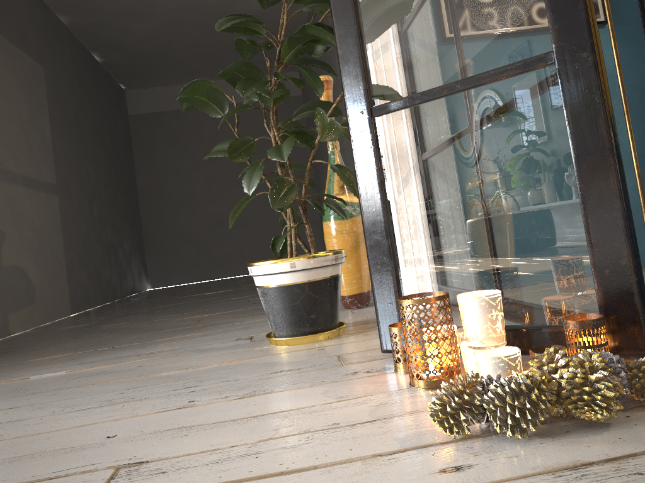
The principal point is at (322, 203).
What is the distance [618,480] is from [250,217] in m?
7.87

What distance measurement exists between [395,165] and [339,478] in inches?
33.7

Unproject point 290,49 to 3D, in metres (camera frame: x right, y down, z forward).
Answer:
(-0.12, -0.55, 2.00)

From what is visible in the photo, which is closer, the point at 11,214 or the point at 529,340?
the point at 529,340

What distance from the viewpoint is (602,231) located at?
45.6 inches

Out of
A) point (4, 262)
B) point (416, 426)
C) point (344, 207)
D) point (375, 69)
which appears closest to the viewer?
point (416, 426)

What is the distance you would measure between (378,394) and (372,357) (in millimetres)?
357

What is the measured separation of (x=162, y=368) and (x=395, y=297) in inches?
32.9

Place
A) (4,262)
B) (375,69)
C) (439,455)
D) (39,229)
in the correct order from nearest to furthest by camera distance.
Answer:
(439,455) < (375,69) < (4,262) < (39,229)

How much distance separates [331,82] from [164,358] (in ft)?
4.79

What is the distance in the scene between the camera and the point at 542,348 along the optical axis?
105 cm

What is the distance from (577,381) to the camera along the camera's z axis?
82 cm

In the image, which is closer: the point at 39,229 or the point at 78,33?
the point at 39,229

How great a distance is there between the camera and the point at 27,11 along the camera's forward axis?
4.89 metres

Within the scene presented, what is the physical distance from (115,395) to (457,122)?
1.16m

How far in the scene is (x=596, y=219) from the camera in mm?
1165

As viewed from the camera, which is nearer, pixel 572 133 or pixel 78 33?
pixel 572 133

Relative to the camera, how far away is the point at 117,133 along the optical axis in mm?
7536

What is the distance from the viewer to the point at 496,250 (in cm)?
131

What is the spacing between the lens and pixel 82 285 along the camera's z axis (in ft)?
17.5

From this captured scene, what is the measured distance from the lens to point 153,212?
8274 millimetres

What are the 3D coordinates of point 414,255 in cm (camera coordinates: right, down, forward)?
(24, 13, 145)

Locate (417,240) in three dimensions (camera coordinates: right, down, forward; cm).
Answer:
(25, 10, 144)
